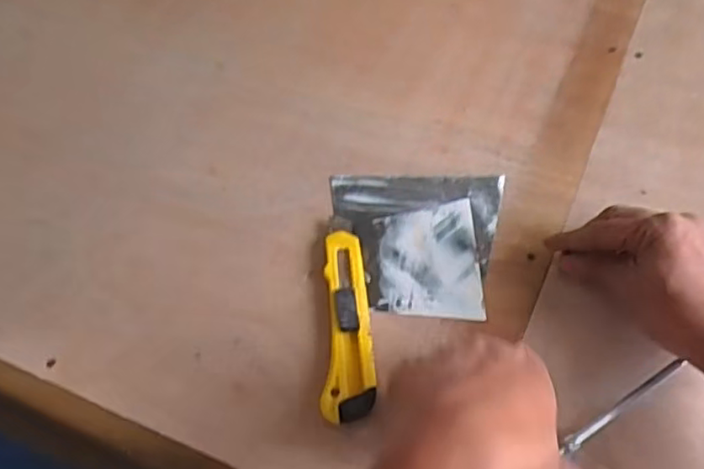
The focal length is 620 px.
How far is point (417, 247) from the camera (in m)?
0.497
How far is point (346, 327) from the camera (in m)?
0.451
